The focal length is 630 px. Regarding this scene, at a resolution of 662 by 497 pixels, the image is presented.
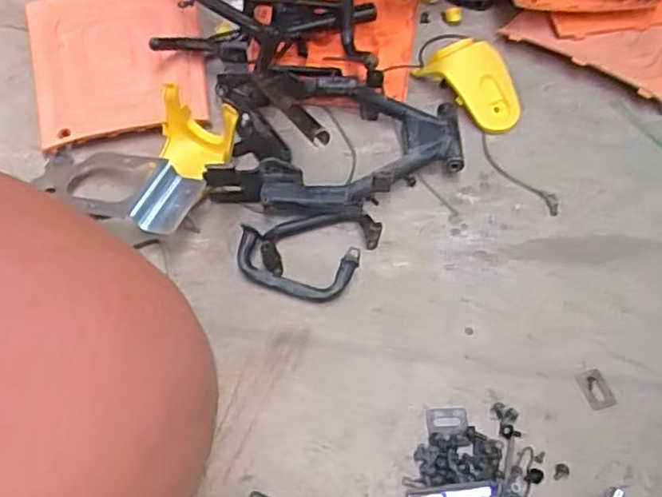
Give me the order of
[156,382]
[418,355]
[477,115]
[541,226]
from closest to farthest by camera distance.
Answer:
[156,382]
[418,355]
[541,226]
[477,115]

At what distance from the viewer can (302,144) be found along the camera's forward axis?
93.7cm

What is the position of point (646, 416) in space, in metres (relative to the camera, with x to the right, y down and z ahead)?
(0.343, 0.183, 0.691)

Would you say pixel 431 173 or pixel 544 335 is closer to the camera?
pixel 544 335

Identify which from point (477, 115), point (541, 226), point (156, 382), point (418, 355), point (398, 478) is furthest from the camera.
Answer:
point (477, 115)

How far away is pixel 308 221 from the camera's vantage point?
816mm

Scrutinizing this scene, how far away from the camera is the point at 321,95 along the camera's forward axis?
0.927 m

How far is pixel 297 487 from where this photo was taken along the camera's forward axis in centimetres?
64.6

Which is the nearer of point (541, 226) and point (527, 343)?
point (527, 343)

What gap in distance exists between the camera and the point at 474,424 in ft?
2.207

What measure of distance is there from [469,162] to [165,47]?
18.87 inches

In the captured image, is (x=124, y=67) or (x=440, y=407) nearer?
(x=440, y=407)

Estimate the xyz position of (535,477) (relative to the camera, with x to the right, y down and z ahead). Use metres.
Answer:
(0.208, 0.232, 0.645)

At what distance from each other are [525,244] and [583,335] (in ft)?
0.449

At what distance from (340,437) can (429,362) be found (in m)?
0.134

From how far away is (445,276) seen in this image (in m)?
0.778

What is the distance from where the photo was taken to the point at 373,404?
2.265ft

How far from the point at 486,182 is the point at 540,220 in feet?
0.295

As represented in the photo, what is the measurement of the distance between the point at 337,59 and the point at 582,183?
1.296 ft

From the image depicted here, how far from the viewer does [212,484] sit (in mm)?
637

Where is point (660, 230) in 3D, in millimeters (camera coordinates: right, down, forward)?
(428, -23, 825)

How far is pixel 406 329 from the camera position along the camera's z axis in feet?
2.441

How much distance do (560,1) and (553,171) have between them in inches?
12.15
